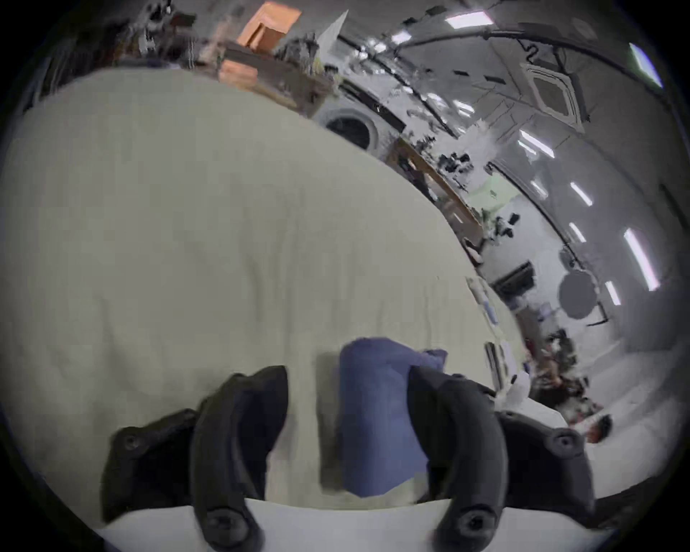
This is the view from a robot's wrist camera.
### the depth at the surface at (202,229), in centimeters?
About 16.9 centimeters from the camera.

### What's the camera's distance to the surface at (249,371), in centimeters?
Depth: 14.0 centimeters.

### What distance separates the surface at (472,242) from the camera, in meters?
Approximately 3.804 meters.

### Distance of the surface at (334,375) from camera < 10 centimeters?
no

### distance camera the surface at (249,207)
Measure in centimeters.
Somewhere near 22.6 centimeters.

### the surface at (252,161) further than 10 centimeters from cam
yes

